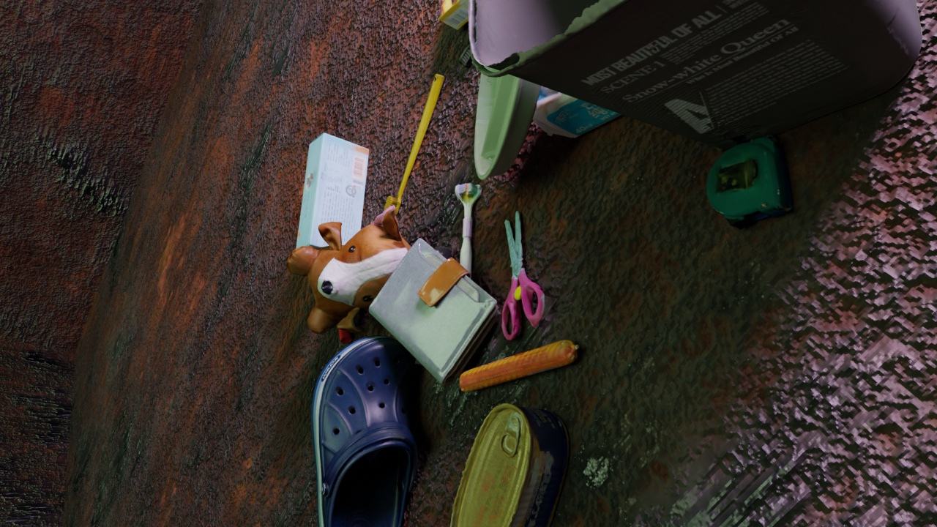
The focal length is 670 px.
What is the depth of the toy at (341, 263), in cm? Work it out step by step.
Opposite edges: (289, 271), (400, 233)
Physical size ≈ 14.2 cm
Size in the image = √((400 − 289)² + (271 − 233)²) = 117 px
Distance from the camera = focal length × physical size / size in the image = 670 × 14.2 / 117 = 81.3 cm
